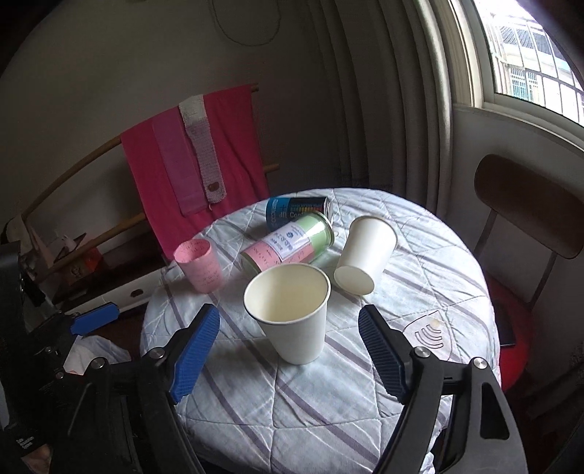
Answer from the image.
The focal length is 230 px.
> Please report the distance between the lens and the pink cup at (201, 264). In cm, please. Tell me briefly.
Approximately 30.3 cm.
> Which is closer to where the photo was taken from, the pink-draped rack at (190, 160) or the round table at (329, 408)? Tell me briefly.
The closer one is the round table.
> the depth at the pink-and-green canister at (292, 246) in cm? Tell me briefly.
Looks like 29.6 cm.
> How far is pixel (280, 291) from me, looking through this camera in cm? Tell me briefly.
Approximately 20.4 cm.
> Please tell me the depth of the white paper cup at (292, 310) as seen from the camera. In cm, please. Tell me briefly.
About 20.5 cm.
